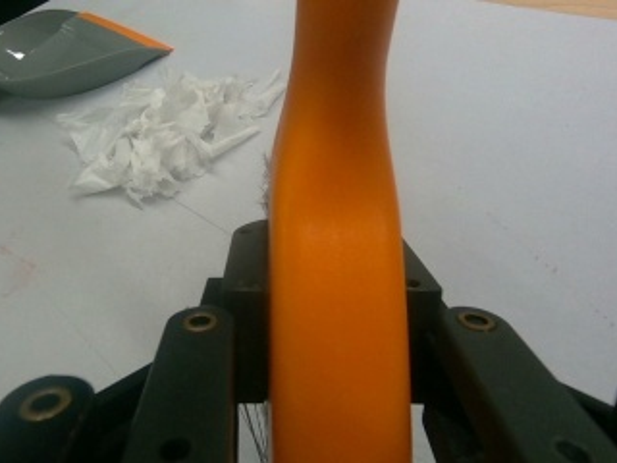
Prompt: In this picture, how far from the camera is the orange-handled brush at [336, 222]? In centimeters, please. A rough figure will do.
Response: 7 centimeters, roughly.

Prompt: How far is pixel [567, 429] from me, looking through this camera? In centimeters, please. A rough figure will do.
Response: Depth: 5 centimeters.

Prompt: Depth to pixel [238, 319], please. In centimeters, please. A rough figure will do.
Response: 8 centimeters, roughly.

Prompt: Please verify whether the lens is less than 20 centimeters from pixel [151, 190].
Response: no

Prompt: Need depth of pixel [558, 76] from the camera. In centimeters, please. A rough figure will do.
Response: I'd estimate 29 centimeters.

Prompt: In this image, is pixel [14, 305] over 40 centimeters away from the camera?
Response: no

